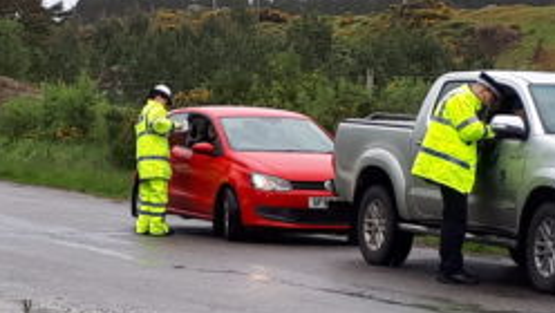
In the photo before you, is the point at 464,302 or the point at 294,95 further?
the point at 294,95

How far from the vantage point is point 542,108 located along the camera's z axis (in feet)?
48.1

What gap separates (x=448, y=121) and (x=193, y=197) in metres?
5.95

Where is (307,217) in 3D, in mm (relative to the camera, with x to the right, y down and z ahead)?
(336, 689, 18579)

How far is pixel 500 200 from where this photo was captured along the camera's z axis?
14520mm

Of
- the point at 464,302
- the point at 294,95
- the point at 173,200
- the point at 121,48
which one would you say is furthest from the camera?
the point at 121,48

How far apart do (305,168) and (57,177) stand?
11623 millimetres

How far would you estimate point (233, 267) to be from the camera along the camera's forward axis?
15.4m

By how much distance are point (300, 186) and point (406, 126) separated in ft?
8.83

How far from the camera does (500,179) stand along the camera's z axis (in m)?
14.5

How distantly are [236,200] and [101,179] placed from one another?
10198 mm

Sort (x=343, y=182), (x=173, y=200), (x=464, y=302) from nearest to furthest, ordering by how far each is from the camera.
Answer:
1. (x=464, y=302)
2. (x=343, y=182)
3. (x=173, y=200)

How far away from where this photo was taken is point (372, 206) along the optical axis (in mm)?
16345

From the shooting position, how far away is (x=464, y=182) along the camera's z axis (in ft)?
46.7

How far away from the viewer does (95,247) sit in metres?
16.9

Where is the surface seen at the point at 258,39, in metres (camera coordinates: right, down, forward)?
(-0.64, -3.95, 55.36)

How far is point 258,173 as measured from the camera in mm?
18490

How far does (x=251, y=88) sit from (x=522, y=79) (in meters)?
16.2

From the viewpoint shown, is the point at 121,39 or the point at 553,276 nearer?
the point at 553,276

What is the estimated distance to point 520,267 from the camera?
1468 centimetres

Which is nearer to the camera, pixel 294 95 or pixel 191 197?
pixel 191 197

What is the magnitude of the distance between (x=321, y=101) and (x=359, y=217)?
11.9m

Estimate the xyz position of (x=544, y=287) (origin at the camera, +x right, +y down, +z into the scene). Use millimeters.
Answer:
(2194, 1075, 13810)
